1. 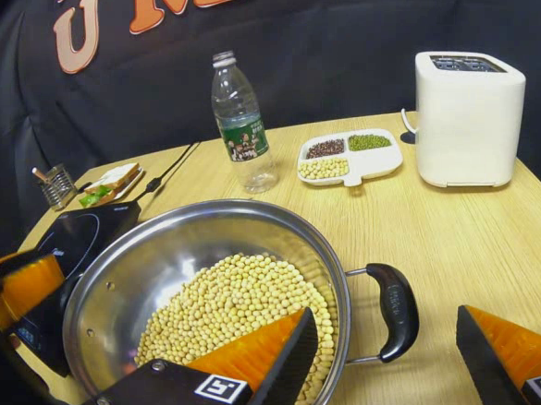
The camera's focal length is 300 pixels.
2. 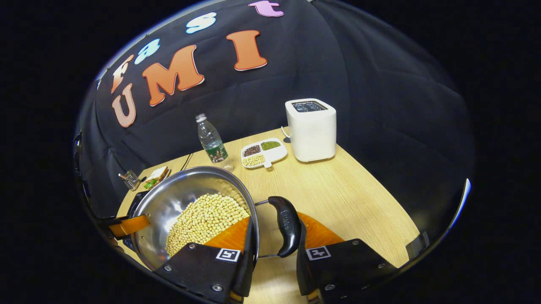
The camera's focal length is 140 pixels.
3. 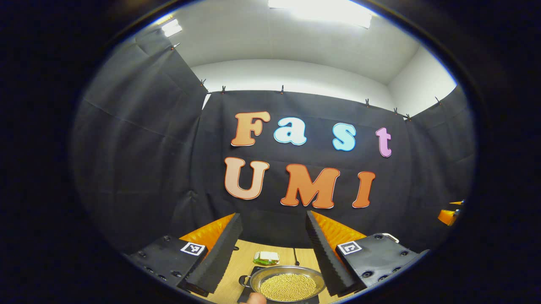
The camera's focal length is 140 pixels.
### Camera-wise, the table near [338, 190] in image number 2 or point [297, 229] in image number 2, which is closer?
Point [297, 229] in image number 2.

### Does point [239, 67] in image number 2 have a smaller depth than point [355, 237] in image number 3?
No.

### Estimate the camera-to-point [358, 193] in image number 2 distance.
About 26 cm.

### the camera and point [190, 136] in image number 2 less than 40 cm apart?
No.

